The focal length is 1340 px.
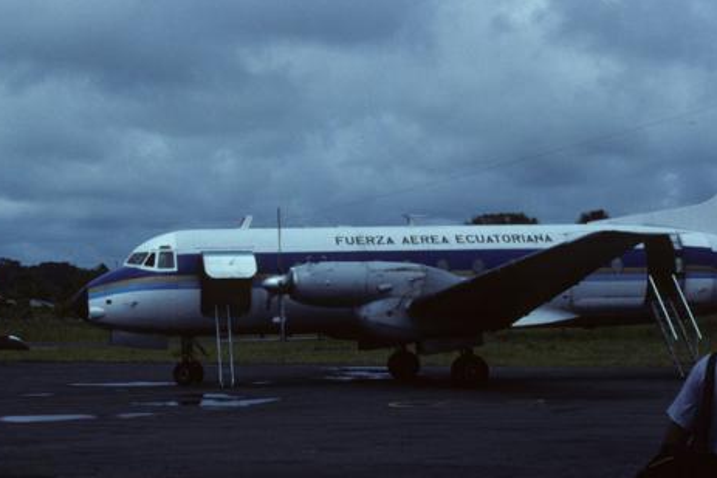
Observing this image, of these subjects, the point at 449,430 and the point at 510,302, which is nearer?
the point at 449,430

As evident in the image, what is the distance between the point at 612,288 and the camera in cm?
3517

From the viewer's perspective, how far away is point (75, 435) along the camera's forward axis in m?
20.5

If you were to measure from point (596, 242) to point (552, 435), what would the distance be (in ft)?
29.7

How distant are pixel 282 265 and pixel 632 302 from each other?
9.24 m

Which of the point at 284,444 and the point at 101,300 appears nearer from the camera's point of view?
the point at 284,444

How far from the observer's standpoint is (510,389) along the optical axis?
32.4 metres

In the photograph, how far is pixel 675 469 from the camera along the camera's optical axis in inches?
212

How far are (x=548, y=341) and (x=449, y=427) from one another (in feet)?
174

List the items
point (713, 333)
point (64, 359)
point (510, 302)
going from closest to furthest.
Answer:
point (510, 302), point (64, 359), point (713, 333)

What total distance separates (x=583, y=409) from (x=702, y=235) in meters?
13.1

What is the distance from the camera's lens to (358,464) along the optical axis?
16397mm

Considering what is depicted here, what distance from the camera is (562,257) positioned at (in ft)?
97.1

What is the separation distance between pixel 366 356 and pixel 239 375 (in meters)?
19.0

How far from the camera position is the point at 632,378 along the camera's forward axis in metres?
37.7

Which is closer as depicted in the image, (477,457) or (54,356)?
(477,457)

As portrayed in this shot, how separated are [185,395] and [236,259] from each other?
15.1 feet

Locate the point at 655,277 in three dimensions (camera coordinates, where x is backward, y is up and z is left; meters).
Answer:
(-35.49, -1.02, -7.76)

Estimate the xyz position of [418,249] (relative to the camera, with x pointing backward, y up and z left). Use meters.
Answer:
(-34.78, -0.28, -1.56)

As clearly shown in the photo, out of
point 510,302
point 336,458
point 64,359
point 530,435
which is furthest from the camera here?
point 64,359

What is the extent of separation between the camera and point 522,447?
18442 mm

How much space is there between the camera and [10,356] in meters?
62.5

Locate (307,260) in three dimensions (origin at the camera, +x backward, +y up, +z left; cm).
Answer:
(-3435, -56, 132)
